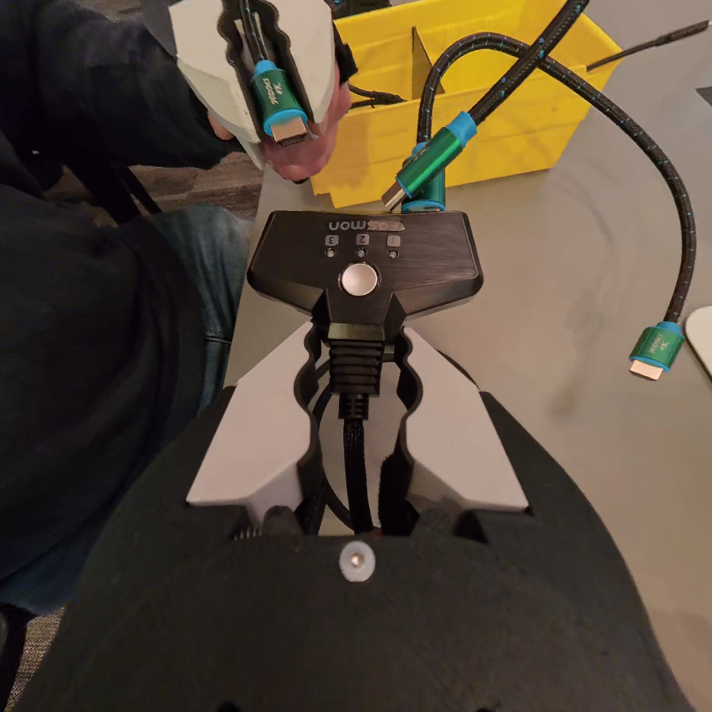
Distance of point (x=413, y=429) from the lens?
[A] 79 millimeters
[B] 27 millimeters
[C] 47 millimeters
A

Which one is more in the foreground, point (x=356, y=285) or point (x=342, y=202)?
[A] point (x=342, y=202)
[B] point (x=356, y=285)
B

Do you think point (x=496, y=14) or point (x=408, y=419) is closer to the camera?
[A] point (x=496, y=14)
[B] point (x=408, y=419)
B

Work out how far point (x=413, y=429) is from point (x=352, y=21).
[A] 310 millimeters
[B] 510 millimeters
B

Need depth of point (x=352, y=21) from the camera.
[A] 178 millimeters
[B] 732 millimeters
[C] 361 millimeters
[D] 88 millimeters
C

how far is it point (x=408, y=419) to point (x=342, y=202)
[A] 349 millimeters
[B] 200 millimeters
A

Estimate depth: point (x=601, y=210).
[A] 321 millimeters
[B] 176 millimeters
A

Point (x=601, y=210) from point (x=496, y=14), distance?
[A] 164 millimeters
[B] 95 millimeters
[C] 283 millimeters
C

